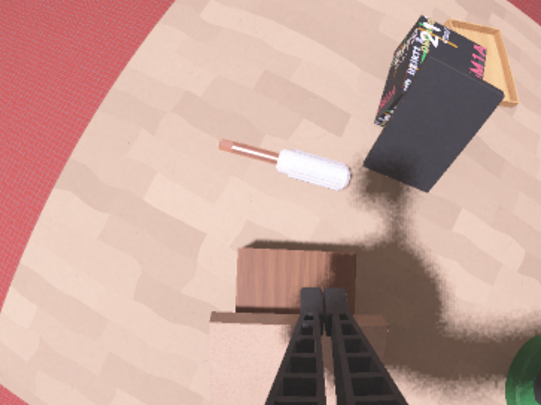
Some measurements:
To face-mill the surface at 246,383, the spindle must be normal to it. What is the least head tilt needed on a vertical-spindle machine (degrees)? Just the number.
17
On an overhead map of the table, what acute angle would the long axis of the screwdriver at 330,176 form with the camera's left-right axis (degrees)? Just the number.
15
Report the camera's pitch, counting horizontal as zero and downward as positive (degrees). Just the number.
80
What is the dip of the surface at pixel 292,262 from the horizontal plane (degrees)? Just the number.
0
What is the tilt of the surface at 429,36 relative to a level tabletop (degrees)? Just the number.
0
